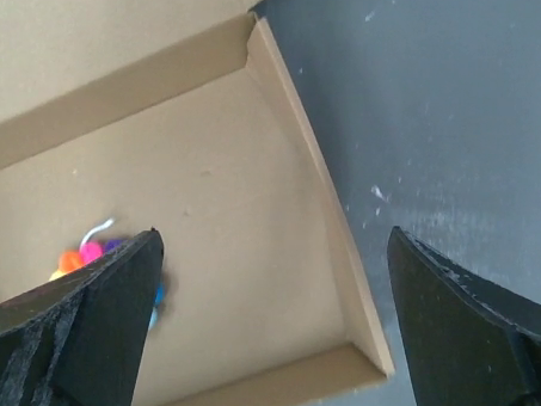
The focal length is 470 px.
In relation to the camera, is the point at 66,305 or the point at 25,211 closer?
the point at 66,305

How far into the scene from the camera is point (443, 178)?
0.886 ft

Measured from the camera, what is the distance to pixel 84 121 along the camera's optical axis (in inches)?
10.98

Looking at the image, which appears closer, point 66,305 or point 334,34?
point 66,305

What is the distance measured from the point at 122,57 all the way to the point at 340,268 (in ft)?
0.519

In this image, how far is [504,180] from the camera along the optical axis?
0.869ft

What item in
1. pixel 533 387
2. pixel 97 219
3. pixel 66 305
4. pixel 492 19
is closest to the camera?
pixel 533 387

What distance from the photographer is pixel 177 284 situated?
296 mm

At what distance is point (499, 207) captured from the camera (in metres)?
0.266

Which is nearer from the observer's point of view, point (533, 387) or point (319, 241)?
point (533, 387)

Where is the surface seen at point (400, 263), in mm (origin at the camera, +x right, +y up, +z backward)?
(38, -18, -137)

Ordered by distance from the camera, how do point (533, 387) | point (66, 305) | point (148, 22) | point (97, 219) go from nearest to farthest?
point (533, 387) < point (66, 305) < point (148, 22) < point (97, 219)

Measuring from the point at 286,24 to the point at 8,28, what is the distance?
0.149 meters

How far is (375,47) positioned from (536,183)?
0.402ft

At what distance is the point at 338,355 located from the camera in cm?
26.8

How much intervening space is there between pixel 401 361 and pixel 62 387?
0.233 meters

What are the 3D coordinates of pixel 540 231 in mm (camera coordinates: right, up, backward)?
(155, -16, -263)

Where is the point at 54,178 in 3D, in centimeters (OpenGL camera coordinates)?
(-13.9, 1.6, -30.5)

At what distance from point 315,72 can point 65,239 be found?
7.52 inches

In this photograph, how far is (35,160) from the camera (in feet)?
1.007

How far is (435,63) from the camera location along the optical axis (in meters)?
0.268

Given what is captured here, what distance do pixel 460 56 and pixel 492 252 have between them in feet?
0.380

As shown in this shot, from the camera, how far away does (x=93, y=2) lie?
0.213 meters
